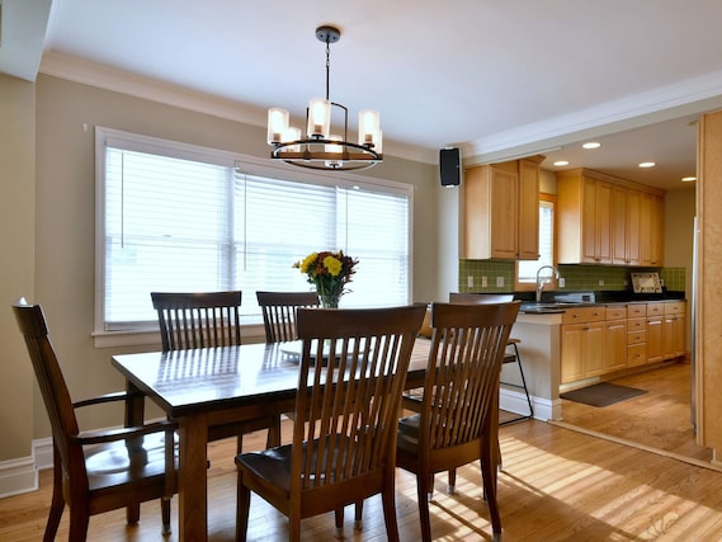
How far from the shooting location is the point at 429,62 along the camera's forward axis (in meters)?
2.80

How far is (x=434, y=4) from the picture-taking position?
7.18ft

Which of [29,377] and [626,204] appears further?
[626,204]

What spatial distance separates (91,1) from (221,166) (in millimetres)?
1378

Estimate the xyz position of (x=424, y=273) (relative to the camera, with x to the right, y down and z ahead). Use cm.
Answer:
(66, 3, 481)

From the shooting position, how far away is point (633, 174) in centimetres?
548

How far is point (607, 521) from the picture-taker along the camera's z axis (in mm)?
2223

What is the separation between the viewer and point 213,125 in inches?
137

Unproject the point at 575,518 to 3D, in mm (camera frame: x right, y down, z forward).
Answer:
(1041, 1200, 2247)

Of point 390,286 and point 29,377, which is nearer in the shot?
point 29,377

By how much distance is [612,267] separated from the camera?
6389 millimetres

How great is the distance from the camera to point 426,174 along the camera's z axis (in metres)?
4.83

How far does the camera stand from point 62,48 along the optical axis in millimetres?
2723

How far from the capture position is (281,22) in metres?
2.37

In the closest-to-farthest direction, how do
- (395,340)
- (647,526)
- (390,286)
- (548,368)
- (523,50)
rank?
1. (395,340)
2. (647,526)
3. (523,50)
4. (548,368)
5. (390,286)

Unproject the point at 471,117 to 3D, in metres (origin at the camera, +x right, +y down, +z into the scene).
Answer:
(0.90, -1.25, 3.78)

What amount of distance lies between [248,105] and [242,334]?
67.7 inches

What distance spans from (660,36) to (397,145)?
2.43m

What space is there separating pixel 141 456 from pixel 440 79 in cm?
267

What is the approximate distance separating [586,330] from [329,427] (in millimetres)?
3946

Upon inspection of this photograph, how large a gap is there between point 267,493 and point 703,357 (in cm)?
280

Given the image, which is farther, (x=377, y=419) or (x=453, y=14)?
(x=453, y=14)

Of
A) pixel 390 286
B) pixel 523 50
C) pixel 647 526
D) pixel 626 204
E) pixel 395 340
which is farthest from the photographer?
pixel 626 204
